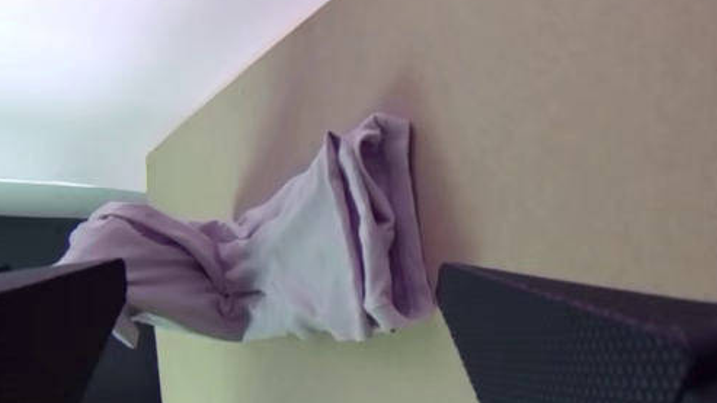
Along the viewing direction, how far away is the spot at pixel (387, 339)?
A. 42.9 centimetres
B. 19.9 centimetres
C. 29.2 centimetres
A
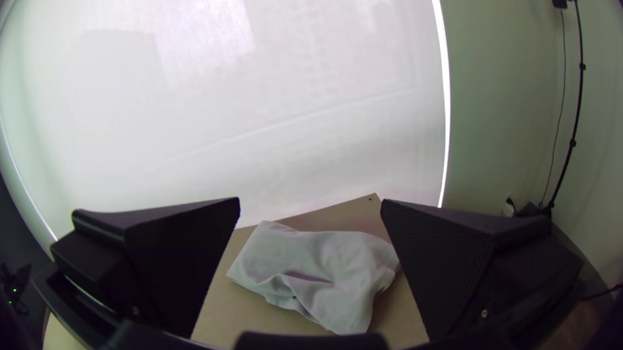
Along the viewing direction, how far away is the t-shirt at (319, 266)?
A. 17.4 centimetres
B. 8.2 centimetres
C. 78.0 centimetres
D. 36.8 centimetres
D
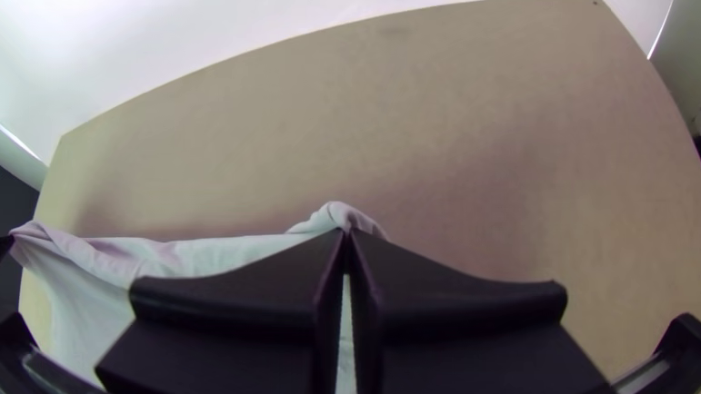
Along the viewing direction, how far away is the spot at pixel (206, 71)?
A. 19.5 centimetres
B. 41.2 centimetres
B
